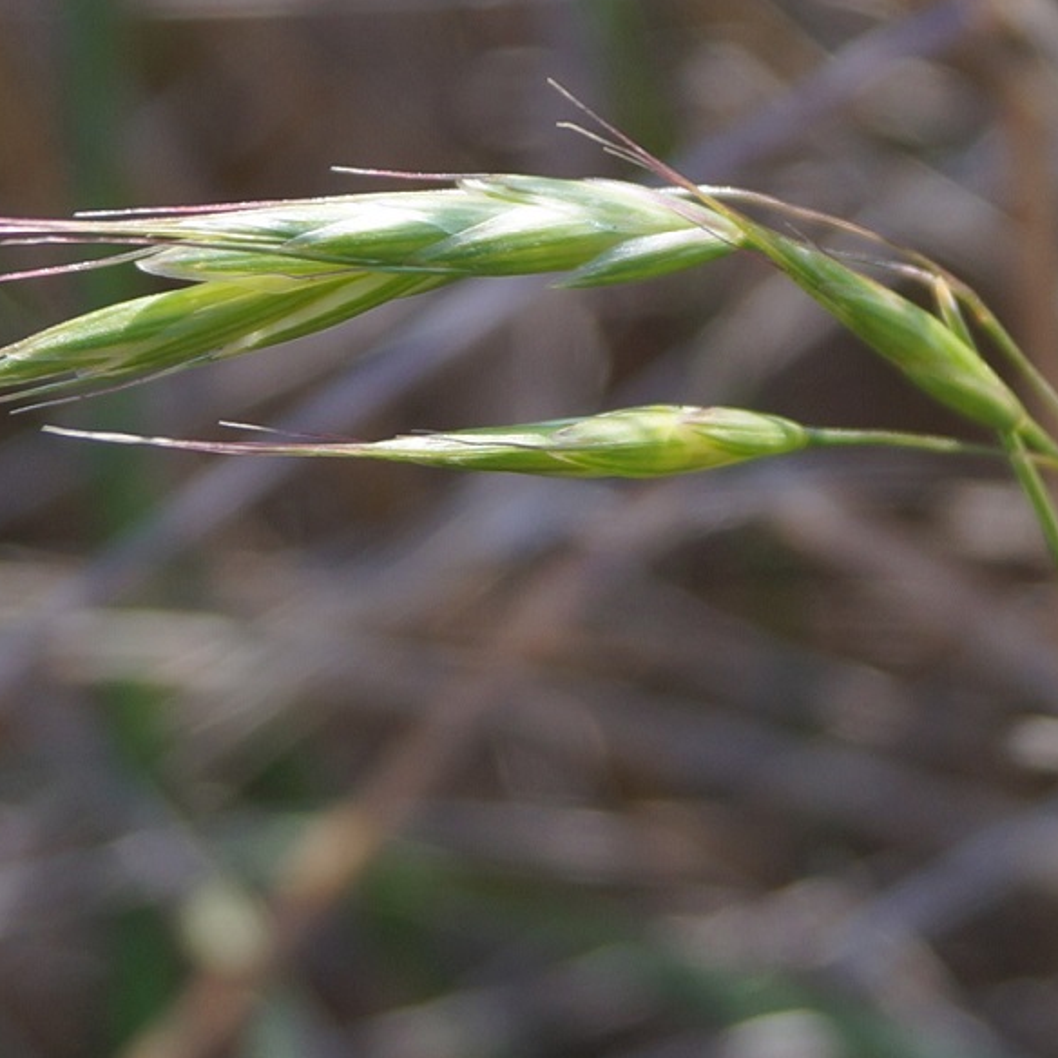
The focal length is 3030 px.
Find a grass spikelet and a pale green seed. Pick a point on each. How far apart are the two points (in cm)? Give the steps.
Grass spikelet: pixel (395, 232), depth ≈ 9.0 cm
Pale green seed: pixel (562, 442), depth ≈ 9.1 cm
Difference across the image ≈ 0.8 cm
Depth difference = 9.1 - 9.0 = 0.1 cm
Straight-line distance = √(difference across the image² + depth difference²) = √(0.8² + 0.1²) = 0.8 cm
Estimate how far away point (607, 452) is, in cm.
9.2
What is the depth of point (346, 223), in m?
0.089
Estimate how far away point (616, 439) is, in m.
0.092
